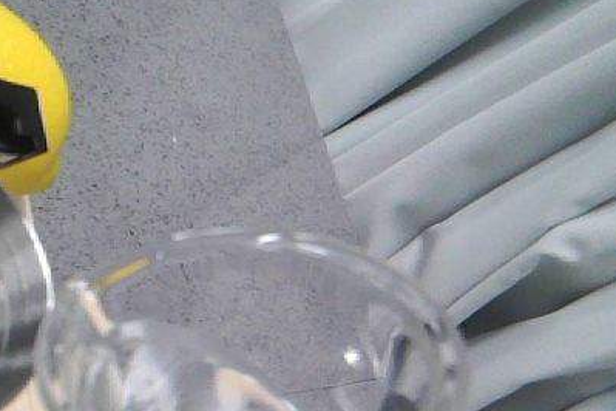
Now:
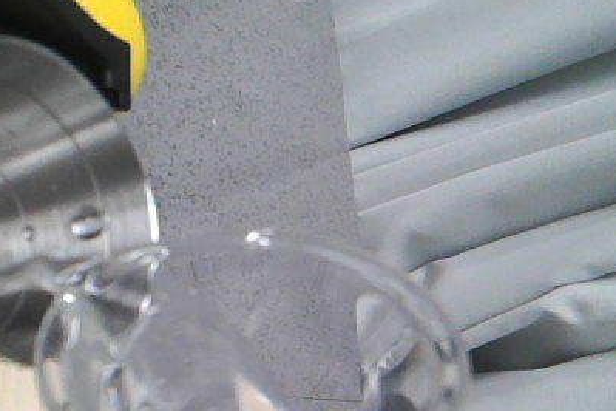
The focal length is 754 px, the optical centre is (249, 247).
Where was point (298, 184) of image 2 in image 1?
[275, 182]
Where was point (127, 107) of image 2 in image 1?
[45, 149]
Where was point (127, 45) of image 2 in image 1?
[32, 90]
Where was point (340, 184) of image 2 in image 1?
[320, 172]
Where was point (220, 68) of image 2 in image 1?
[170, 86]
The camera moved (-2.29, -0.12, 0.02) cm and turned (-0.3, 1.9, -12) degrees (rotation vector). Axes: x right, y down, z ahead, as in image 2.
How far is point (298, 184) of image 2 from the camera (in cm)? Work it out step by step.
In image 1: (275, 182)
Lens distortion: small
Corrected for the turn = (275, 182) rotated by (0.3, -1.9, 12) degrees = (264, 182)
Parallax in x = 264 - 298 = -34 px
Pixels from centre = 264 - 249 = 15 px
Depth = (focal length · move right - pixels from centre · move ahead) / parallax = (754 · (-2.29) - 15 · 0.02) / (-34) = (-1726.66 - 0.3) / (-34) = -1726.96 / (-34) = 50.8 cm
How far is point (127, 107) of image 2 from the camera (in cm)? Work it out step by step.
In image 1: (45, 149)
Lens distortion: small
Corrected for the turn = (45, 149) rotated by (0.3, -1.9, 12) degrees = (44, 101)
Parallax in x = 44 - 127 = -83 px
Pixels from centre = 44 - 249 = -205 px
Depth = (focal length · move right - pixels from centre · move ahead) / parallax = (754 · (-2.29) - (-205) · 0.02) / (-83) = (-1726.66 - (-4.1)) / (-83) = -1722.56 / (-83) = 20.8 cm
